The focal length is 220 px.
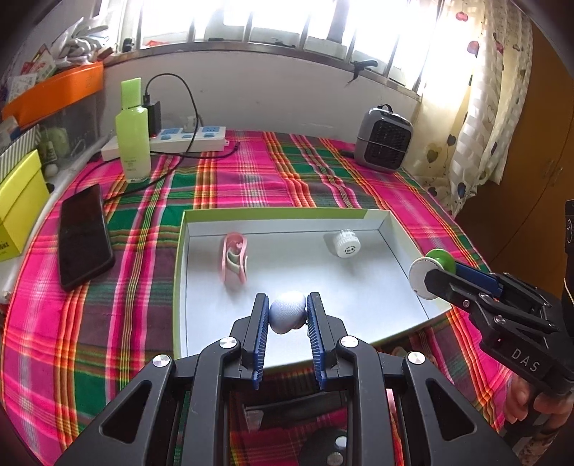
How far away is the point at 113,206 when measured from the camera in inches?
8.83

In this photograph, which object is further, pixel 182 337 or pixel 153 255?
pixel 153 255

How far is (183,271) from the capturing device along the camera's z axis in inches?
6.88

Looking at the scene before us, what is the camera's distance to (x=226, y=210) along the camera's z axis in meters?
0.206

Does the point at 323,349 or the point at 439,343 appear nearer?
the point at 323,349

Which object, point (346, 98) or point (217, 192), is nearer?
point (217, 192)

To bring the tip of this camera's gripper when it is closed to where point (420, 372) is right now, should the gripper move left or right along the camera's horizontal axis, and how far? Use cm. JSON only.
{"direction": "right", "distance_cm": 4.4}

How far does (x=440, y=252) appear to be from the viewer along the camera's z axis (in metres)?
0.152

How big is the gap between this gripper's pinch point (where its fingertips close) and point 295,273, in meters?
0.081

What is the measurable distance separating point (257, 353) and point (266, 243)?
0.538 feet

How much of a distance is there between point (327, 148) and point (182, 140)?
313 mm

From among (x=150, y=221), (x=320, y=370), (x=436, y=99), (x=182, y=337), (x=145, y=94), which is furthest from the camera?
(x=436, y=99)

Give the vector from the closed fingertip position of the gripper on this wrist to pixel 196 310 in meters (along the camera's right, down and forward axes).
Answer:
(-0.074, 0.020, 0.035)

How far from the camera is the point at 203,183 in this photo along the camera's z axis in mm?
283

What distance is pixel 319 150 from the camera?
449 millimetres

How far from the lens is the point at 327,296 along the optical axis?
20.0 cm

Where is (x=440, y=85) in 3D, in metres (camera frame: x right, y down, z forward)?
(0.496, -0.509, 0.441)

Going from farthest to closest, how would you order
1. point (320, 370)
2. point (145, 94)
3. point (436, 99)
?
point (436, 99) → point (145, 94) → point (320, 370)

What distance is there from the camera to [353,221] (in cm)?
25.9

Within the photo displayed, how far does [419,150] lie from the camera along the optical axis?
23.86 inches

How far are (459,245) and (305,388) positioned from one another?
1.199 ft

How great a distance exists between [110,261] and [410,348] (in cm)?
30.8

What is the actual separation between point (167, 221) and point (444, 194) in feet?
2.639

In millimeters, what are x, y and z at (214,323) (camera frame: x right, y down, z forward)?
(-57, 64, 161)

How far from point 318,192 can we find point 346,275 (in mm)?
145

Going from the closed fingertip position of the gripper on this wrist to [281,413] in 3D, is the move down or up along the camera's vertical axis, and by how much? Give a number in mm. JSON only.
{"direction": "down", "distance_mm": 68}

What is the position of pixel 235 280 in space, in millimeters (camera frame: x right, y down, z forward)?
(-46, 33, 193)
